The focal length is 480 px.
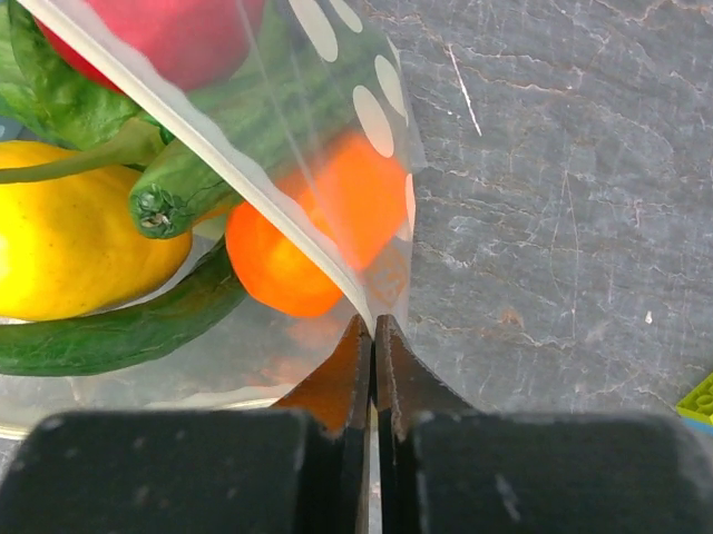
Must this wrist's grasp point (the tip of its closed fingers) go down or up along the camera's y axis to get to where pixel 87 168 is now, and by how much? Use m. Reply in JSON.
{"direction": "up", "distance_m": 0.044}

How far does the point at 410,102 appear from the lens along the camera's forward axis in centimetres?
33.2

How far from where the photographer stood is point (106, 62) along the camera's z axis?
0.089 meters

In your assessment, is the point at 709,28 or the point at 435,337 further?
the point at 709,28

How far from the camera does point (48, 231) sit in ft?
0.440

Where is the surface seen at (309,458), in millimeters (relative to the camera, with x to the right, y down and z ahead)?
(-4, 15, 38)

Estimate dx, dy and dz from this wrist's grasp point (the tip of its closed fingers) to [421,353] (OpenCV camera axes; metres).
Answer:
(0.040, 0.043, 0.183)

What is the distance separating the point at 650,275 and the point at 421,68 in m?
0.243

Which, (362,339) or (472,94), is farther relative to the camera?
(472,94)

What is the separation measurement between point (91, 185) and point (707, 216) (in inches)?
17.55

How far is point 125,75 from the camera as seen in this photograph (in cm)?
9.0

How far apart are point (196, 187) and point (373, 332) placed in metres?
0.057

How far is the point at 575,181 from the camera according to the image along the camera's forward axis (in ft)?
1.185

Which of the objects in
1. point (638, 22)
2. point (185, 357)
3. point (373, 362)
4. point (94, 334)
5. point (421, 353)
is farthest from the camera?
point (638, 22)

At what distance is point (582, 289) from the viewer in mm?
360

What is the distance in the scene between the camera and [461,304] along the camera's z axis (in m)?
0.339

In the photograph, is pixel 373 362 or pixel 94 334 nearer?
pixel 373 362

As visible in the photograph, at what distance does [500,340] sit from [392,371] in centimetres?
26.8

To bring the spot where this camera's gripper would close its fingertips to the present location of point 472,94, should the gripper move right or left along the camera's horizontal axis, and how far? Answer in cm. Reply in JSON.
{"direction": "right", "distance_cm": 7.9}

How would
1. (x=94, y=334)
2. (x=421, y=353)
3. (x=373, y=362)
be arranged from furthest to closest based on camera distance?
(x=421, y=353)
(x=94, y=334)
(x=373, y=362)

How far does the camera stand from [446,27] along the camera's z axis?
0.341 meters

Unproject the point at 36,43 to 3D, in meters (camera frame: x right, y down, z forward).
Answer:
(-0.106, -0.074, 0.164)

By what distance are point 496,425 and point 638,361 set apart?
404mm

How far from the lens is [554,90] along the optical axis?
0.358 metres

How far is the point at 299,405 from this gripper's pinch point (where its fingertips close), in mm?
71

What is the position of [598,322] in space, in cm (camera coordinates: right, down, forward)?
(18.8, 4.3, 36.3)

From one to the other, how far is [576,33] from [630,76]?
57mm
